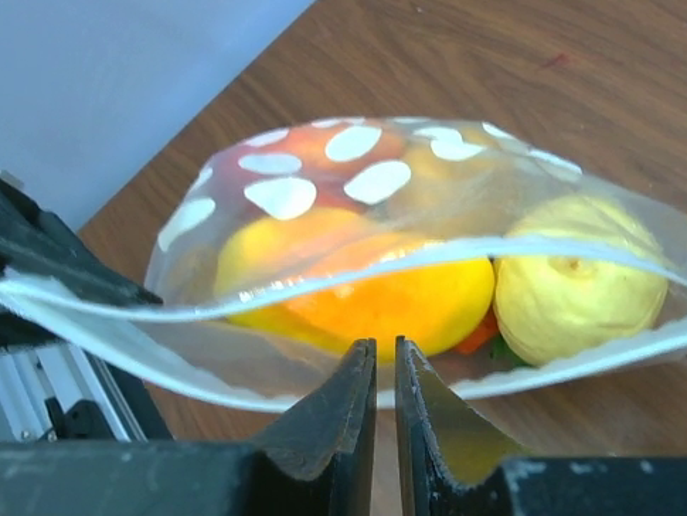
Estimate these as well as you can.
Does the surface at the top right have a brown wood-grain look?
Yes, it has a brown wood-grain look.
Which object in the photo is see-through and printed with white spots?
It is a clear plastic bag.
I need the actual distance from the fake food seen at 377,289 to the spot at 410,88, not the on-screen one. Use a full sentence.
distance from the fake food seen at 377,289 to the spot at 410,88 is roughly 11.5 inches
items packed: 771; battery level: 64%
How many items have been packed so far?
So far, 771 items have been packed.
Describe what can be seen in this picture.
Dark gripper jaws are in front of an open clear bag with white spots, which holds a shiny yellow-orange object, a round pale yellow one and other colourful items, above a brown wood-grain surface.
